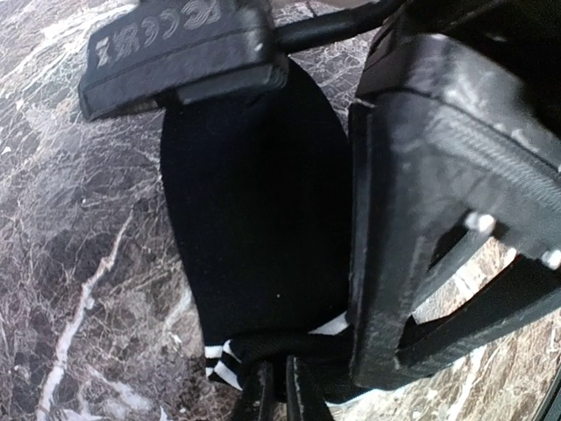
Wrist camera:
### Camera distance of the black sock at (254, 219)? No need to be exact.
About 11 cm.

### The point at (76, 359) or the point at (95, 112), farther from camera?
The point at (76, 359).

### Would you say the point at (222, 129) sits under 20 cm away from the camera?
Yep.

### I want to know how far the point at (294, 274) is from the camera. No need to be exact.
About 11 cm.

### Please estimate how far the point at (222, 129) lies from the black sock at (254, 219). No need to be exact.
About 4 cm.

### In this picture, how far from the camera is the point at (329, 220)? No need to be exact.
About 11 cm.

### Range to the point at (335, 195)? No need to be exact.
About 12 cm.

